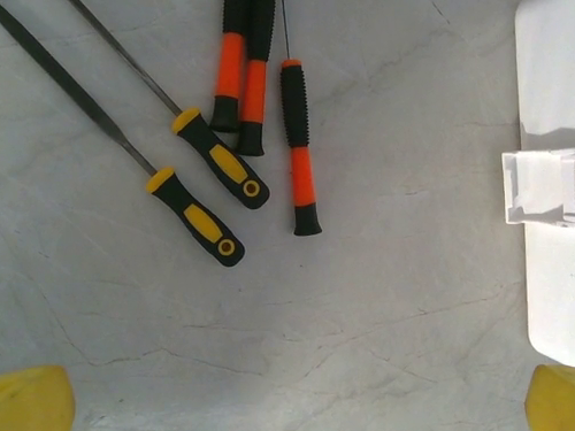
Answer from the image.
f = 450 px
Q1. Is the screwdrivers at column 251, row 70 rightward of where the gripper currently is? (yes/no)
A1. no

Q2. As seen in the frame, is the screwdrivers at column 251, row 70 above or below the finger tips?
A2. above

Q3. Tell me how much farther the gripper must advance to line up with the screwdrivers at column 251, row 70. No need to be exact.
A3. approx. 0.17 m

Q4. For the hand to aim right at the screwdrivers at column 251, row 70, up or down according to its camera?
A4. up

